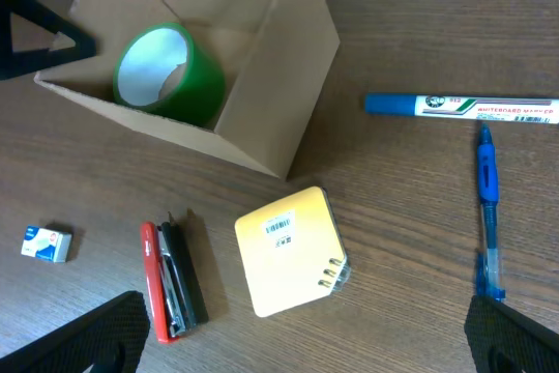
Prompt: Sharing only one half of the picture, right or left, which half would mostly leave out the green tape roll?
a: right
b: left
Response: a

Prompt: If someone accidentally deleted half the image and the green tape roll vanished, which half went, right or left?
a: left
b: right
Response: a

